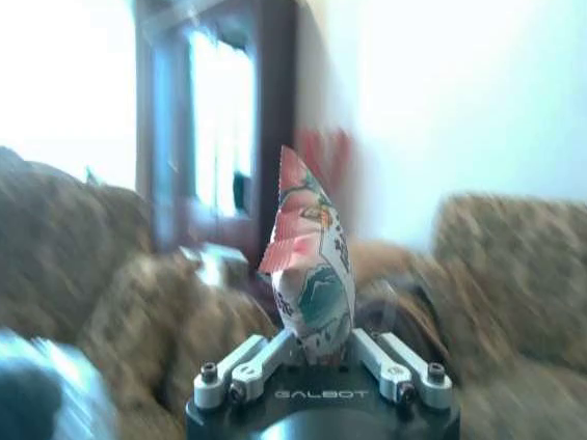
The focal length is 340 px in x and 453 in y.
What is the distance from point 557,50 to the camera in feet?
5.406

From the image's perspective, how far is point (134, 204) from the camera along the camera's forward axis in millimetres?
1478

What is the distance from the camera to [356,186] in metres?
2.354

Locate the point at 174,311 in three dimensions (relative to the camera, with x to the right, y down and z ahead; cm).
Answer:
(-39.4, 22.6, 111.3)

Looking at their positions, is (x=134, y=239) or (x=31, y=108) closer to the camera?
(x=134, y=239)

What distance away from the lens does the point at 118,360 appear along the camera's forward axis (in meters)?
1.057

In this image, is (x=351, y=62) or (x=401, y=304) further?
(x=351, y=62)

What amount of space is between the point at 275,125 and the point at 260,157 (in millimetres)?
245

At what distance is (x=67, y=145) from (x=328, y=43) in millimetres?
2497

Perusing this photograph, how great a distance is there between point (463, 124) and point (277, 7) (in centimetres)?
143.5

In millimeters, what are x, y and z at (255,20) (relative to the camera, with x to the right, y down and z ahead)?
(-268, -1046, 2334)

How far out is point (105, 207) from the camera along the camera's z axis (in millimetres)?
1385

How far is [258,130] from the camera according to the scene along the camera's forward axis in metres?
2.373

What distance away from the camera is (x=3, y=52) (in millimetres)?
2744

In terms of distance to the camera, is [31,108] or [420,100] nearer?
[420,100]

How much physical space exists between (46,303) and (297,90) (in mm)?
2006

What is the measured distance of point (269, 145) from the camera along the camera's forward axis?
97.18 inches

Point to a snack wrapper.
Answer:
[311, 273]
